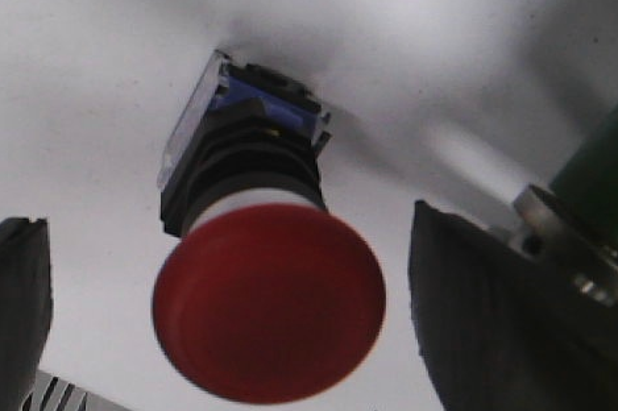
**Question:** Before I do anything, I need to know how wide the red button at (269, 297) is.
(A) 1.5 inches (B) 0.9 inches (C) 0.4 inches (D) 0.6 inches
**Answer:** A

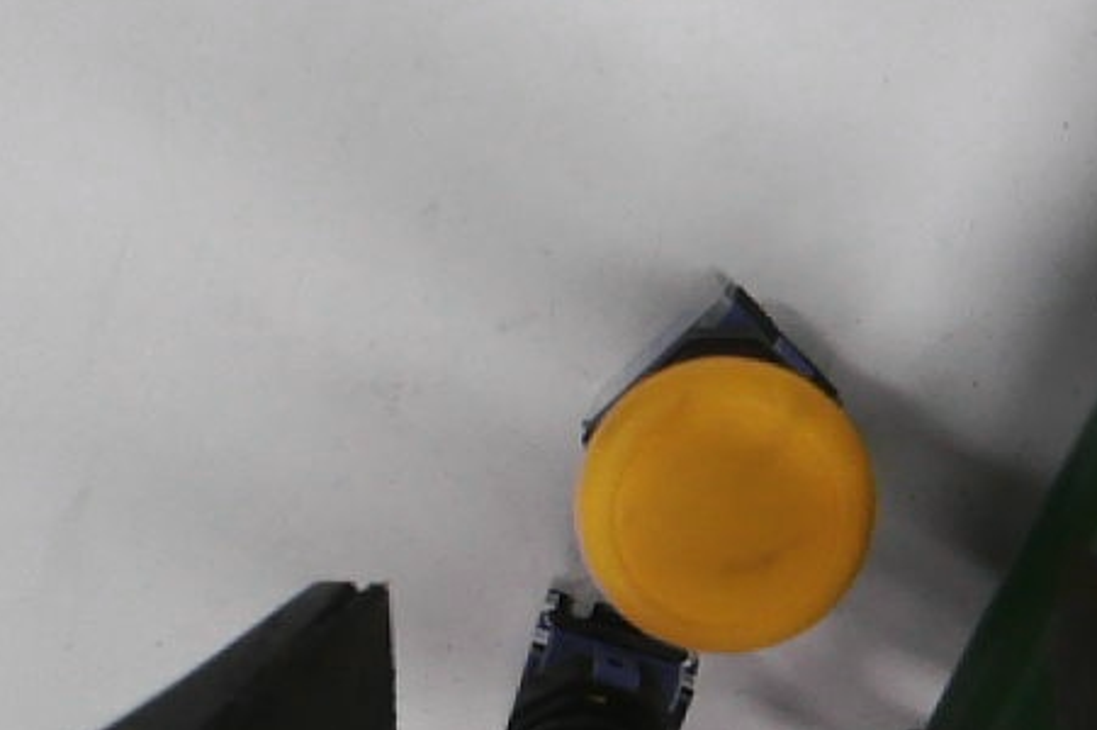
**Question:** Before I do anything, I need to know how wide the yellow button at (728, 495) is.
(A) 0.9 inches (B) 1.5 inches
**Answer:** B

